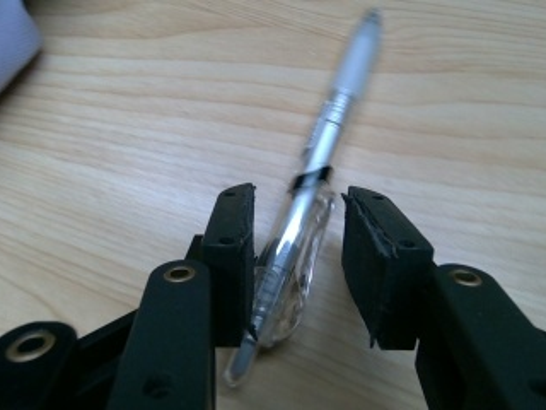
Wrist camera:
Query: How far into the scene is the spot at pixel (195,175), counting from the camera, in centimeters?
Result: ~12.3 centimeters
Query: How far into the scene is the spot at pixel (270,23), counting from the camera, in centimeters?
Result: ~15.8 centimeters
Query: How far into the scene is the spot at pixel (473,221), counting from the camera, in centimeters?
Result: ~11.8 centimeters
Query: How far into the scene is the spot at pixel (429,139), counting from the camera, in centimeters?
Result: ~13.2 centimeters
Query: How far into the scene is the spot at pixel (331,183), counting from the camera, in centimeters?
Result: ~12.3 centimeters
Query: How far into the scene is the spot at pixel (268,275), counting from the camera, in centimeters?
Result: ~8.9 centimeters
